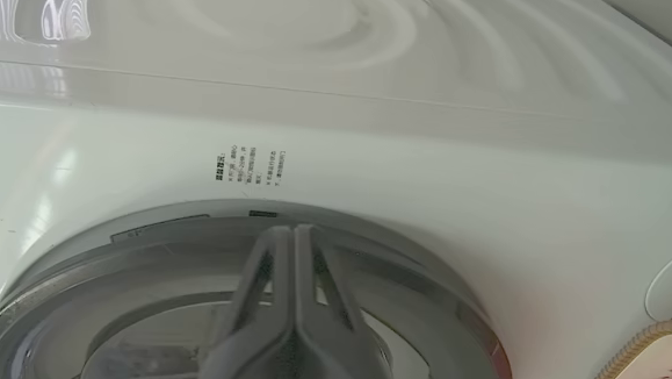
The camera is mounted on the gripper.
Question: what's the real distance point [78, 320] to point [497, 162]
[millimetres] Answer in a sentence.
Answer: The distance separating point [78, 320] and point [497, 162] is roughly 340 mm.

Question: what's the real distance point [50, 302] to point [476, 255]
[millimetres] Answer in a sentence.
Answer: The distance separating point [50, 302] and point [476, 255] is roughly 329 mm.

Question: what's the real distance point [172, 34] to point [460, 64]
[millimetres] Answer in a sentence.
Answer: The distance separating point [172, 34] and point [460, 64] is roughly 238 mm.

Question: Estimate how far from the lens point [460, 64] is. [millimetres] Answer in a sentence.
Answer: In camera coordinates, point [460, 64] has a depth of 475 mm.

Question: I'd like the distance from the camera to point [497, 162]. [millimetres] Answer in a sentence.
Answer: In this image, the depth of point [497, 162] is roughly 418 mm.

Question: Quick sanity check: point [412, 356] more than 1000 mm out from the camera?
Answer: No.

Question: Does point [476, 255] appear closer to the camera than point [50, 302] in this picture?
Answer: No.

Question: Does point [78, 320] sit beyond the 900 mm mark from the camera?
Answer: No.

